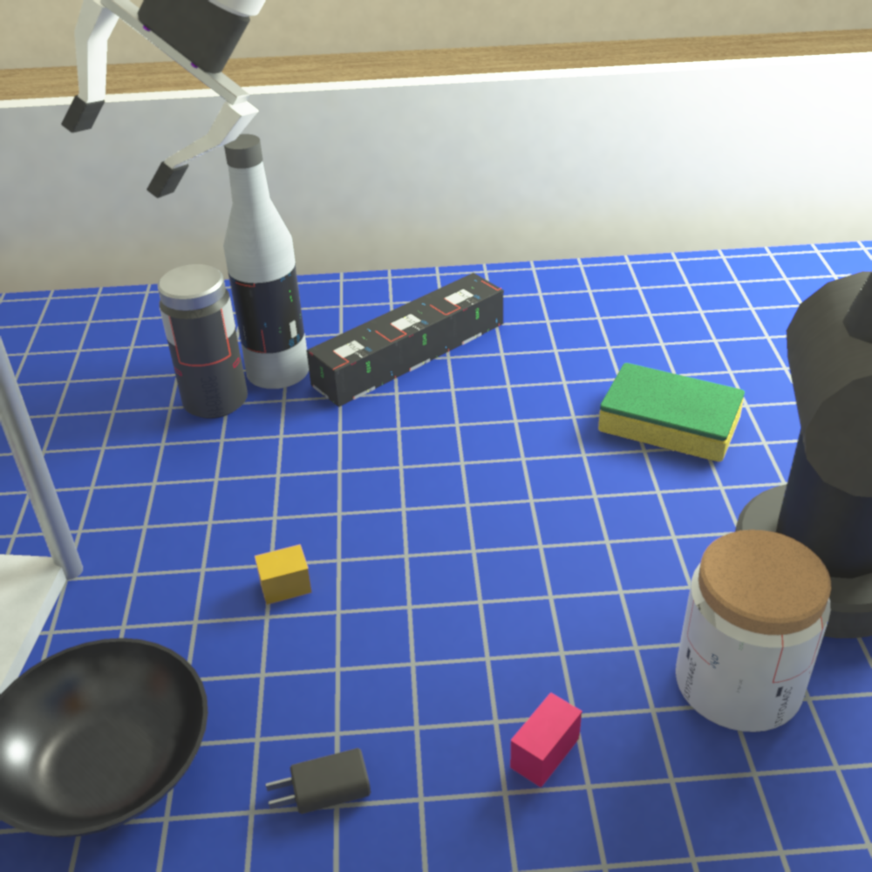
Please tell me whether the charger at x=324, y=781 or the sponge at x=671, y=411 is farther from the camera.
The sponge
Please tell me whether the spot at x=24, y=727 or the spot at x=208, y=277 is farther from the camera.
The spot at x=208, y=277
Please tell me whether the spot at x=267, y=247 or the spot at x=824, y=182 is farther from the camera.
The spot at x=824, y=182
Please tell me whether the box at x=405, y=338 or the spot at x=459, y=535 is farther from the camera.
The box at x=405, y=338
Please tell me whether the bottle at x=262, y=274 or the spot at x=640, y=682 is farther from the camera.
The bottle at x=262, y=274
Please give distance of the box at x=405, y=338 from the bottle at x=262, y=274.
About 0.146m
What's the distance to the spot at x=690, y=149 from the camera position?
About 1.144m
